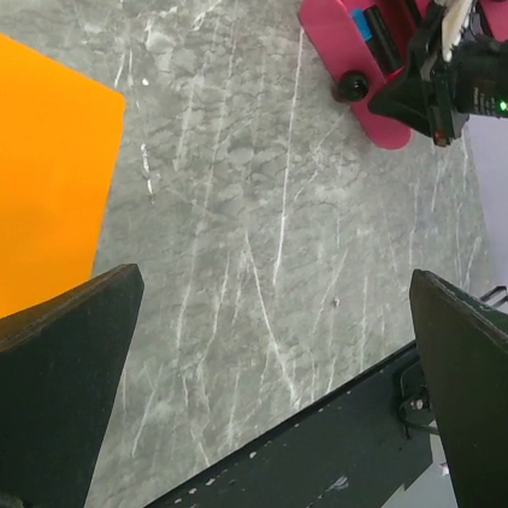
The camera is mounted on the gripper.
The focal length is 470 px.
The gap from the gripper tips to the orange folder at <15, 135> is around 177 millimeters.
